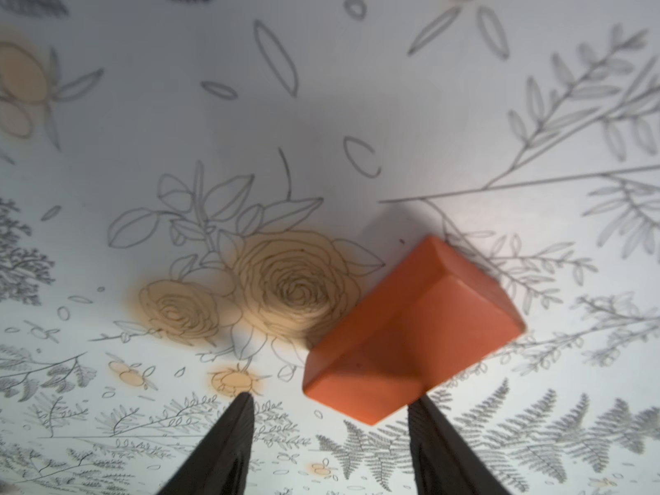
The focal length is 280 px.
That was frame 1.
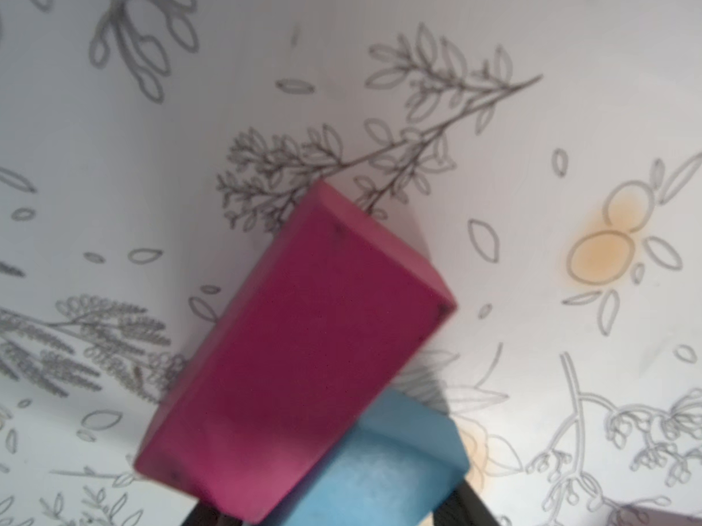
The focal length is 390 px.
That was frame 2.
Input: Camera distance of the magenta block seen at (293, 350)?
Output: 6.2 cm.
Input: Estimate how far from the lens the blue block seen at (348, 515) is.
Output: 7.9 cm.
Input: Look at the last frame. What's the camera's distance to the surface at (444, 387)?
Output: 8.8 cm.
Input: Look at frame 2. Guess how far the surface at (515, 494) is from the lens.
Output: 10.6 cm.
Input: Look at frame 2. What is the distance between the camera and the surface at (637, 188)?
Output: 7.3 cm.
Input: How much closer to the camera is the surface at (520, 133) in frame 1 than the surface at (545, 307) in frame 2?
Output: 2.4 cm.
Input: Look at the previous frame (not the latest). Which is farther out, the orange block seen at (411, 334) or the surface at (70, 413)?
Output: The surface at (70, 413).
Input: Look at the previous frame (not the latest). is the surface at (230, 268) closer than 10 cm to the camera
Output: Yep.
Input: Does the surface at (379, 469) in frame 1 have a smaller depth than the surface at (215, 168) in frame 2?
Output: Nope.
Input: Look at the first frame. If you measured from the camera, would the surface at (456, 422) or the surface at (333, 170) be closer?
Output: The surface at (333, 170).
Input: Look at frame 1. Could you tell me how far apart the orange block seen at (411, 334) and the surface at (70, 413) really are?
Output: 17.8 cm.
